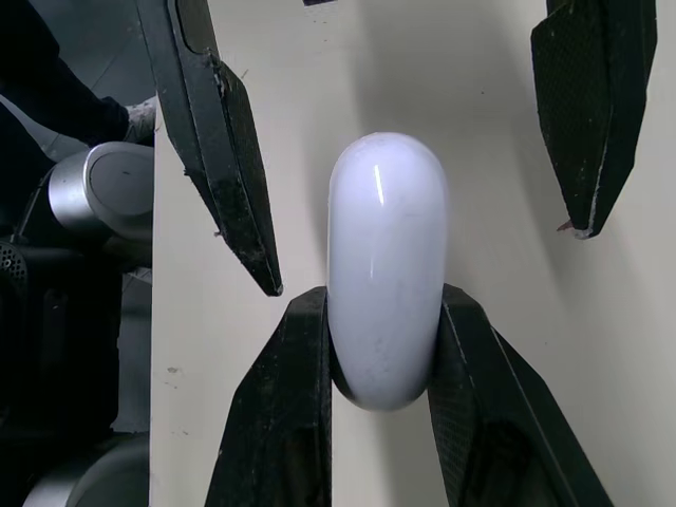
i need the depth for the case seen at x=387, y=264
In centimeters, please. Roughly 6.7 cm.
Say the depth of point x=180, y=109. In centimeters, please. Roughly 7.8 cm.
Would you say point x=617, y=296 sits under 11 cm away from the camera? No.
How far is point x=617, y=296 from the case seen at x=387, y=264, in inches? Roughly 4.5 in.
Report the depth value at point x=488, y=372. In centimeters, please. Roughly 6.3 cm.
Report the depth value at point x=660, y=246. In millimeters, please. Roughly 141 mm.
